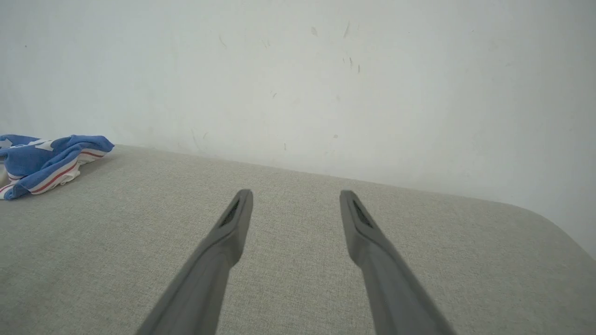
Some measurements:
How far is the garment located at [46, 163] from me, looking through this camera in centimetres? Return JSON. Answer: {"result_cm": 37.4}
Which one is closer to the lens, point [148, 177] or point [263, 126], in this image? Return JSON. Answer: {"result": "point [148, 177]"}
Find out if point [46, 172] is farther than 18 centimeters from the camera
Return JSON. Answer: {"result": true}
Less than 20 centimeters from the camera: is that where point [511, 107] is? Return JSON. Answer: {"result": false}
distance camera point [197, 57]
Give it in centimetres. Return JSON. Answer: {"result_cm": 54.0}
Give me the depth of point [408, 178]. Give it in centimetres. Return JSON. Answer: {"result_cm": 57.6}
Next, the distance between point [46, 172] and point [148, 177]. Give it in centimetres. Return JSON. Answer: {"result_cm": 15.0}
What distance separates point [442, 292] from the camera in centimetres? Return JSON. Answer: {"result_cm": 25.1}
